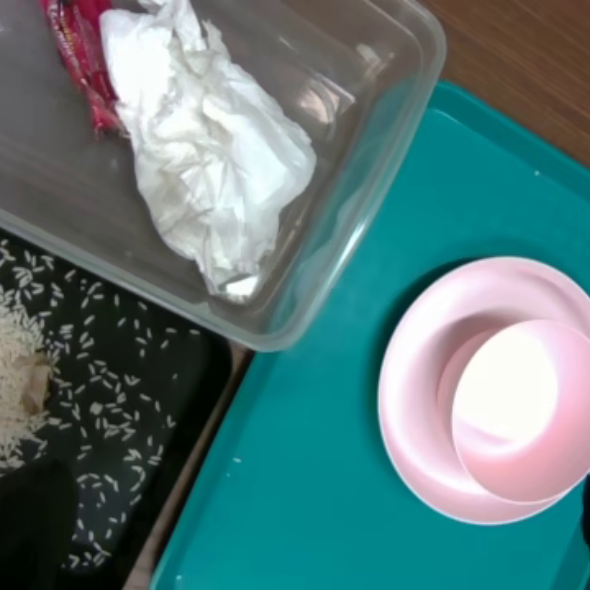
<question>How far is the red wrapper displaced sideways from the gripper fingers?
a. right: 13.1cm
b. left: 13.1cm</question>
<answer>b. left: 13.1cm</answer>
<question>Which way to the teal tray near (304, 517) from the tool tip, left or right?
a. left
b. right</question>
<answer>a. left</answer>
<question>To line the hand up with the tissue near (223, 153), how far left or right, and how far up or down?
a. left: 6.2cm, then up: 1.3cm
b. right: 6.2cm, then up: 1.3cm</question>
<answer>a. left: 6.2cm, then up: 1.3cm</answer>
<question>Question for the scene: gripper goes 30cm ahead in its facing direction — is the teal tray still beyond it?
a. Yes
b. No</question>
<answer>b. No</answer>
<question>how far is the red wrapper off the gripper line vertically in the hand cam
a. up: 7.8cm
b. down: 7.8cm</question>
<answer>a. up: 7.8cm</answer>
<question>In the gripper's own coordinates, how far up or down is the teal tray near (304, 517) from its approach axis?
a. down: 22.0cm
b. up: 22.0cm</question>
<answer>a. down: 22.0cm</answer>
